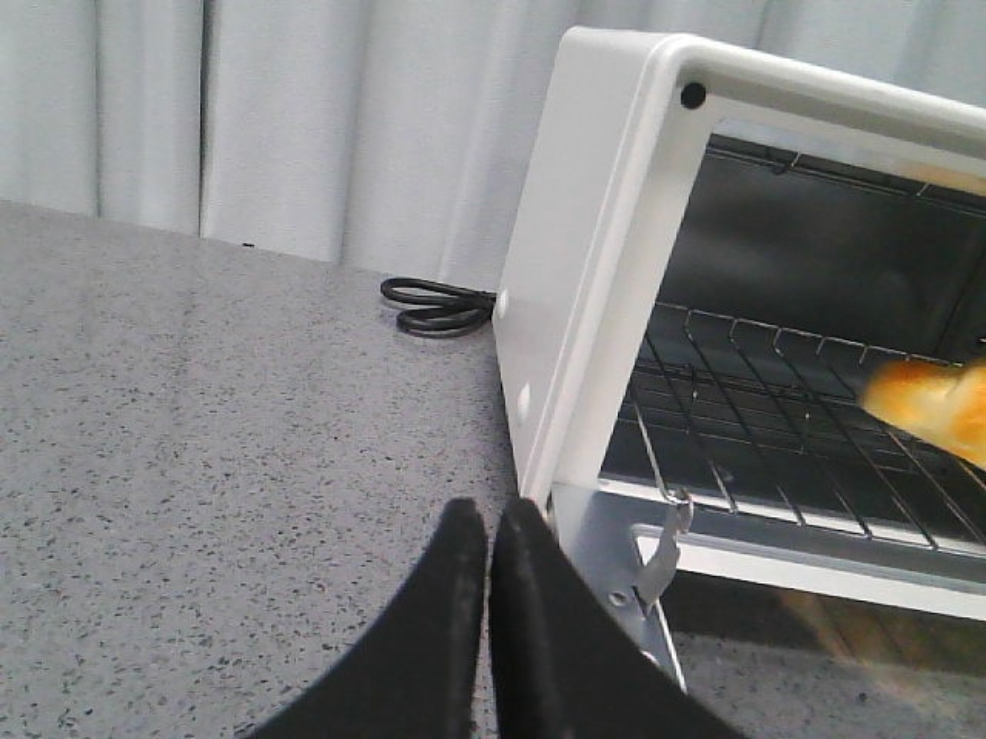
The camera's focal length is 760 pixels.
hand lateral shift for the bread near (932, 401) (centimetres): right: 17.4
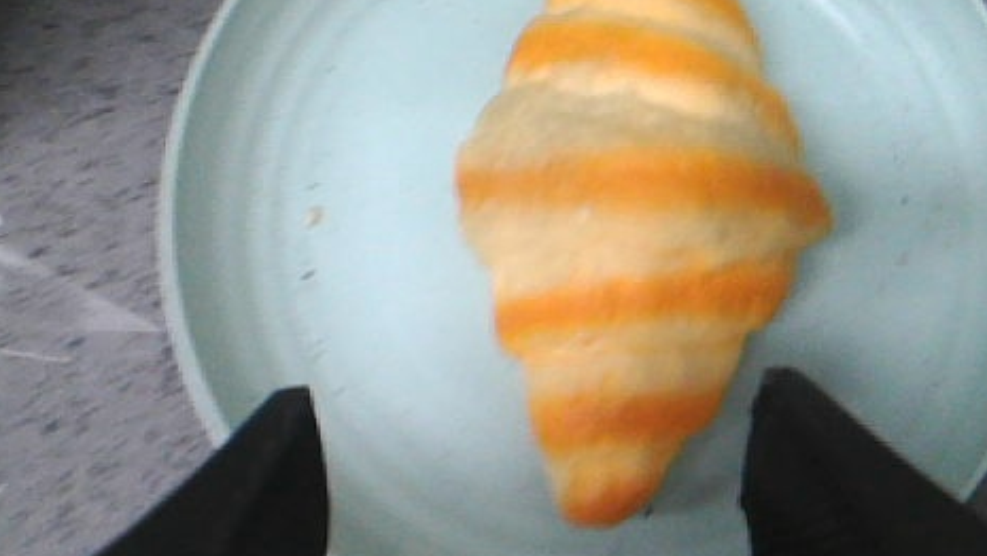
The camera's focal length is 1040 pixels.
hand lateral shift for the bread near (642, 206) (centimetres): right: 2.1
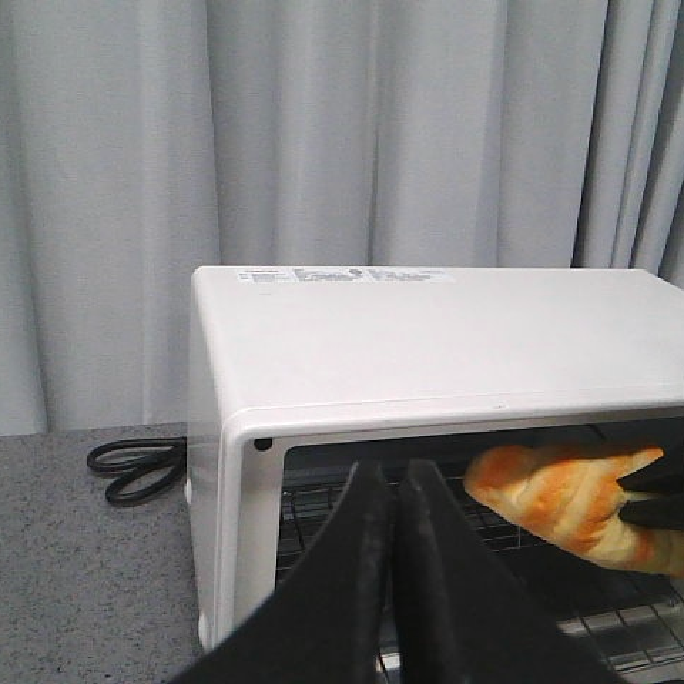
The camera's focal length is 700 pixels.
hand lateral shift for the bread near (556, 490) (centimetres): right: 7.9
